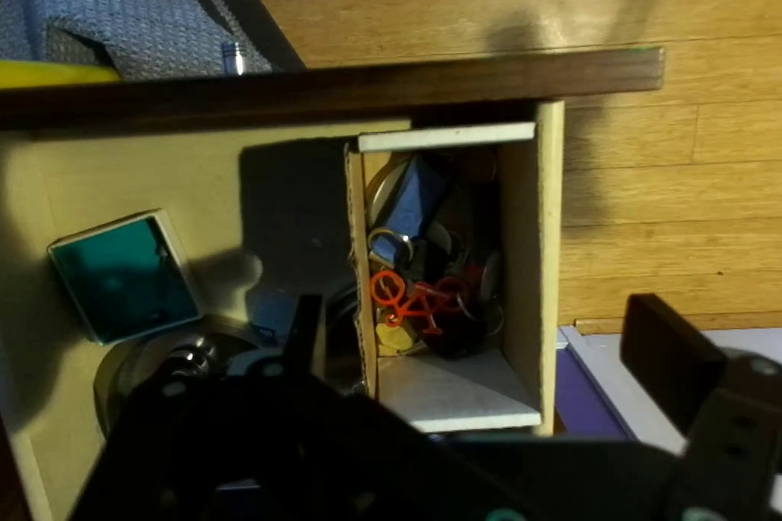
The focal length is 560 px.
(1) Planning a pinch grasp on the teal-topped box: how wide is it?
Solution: 0.070 metres.
